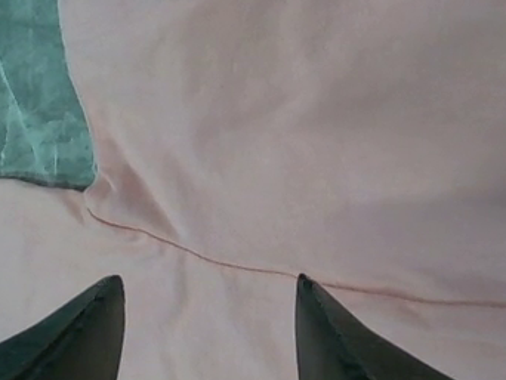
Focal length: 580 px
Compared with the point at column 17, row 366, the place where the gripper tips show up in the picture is higher.
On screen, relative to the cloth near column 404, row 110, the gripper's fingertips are lower.
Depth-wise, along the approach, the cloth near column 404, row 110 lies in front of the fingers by 0.06 m.
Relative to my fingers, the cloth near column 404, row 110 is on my right.
